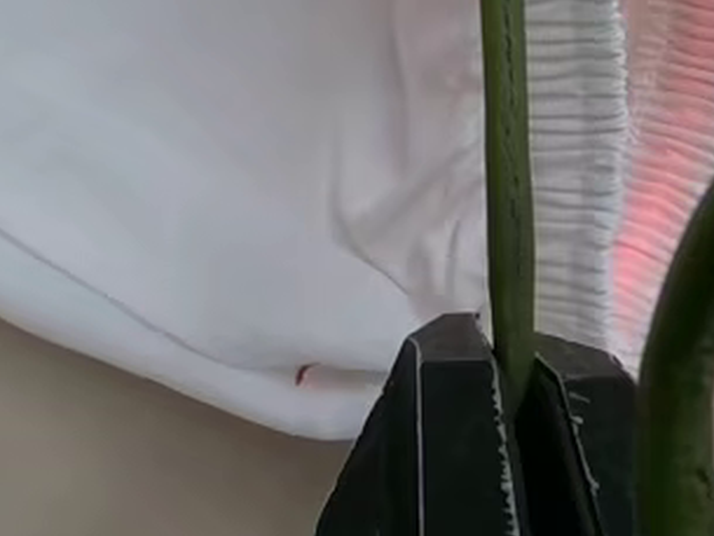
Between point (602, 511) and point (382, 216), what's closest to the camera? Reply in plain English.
Looking at point (602, 511) and point (382, 216), the camera sits closer to point (602, 511).
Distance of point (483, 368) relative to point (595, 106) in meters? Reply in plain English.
The 3D distance between point (595, 106) and point (483, 368) comes to 0.053 metres.
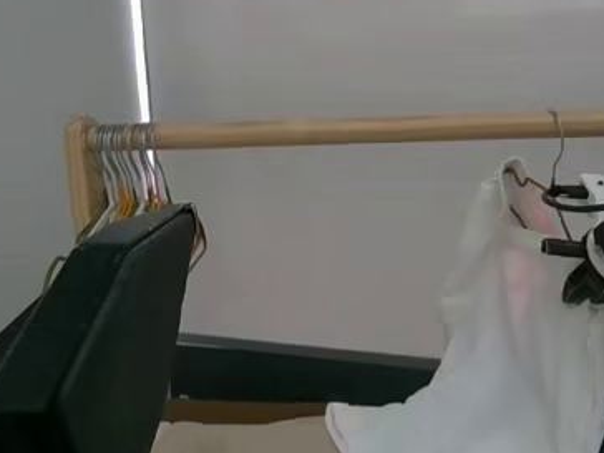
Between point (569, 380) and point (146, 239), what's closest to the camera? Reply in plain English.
Looking at point (569, 380) and point (146, 239), the camera sits closer to point (146, 239).
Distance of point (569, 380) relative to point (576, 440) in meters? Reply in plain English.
The 3D distance between point (576, 440) and point (569, 380) comes to 0.051 metres.
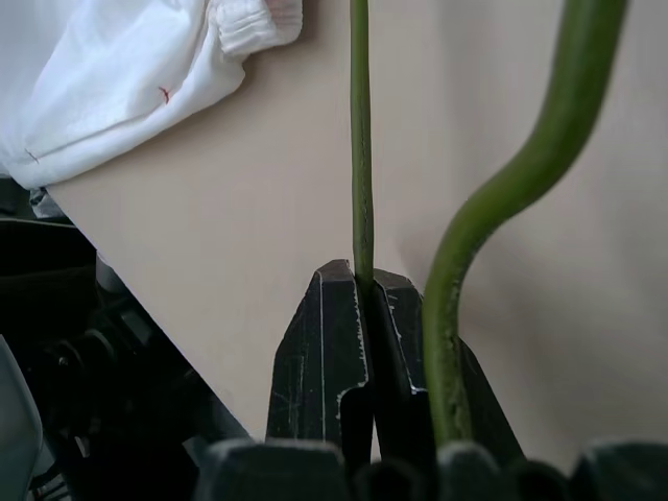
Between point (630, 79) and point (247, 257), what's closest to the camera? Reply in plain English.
Looking at point (630, 79) and point (247, 257), the camera sits closer to point (630, 79).
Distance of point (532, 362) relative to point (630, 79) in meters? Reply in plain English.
The 3D distance between point (630, 79) and point (532, 362) comes to 0.073 metres.
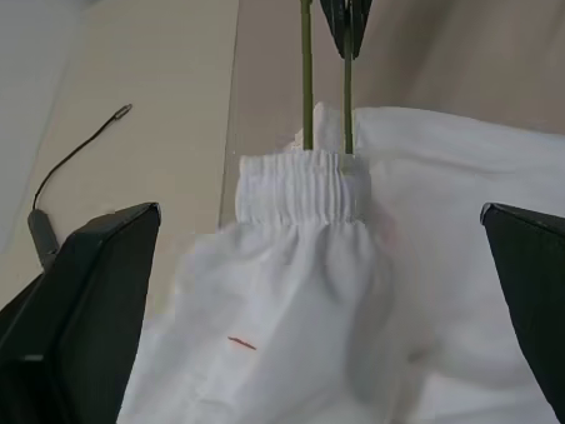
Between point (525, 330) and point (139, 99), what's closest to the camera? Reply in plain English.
Looking at point (525, 330) and point (139, 99), the camera sits closer to point (525, 330).
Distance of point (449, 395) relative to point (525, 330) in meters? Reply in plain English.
The 3D distance between point (525, 330) and point (449, 395) comes to 0.209 metres.
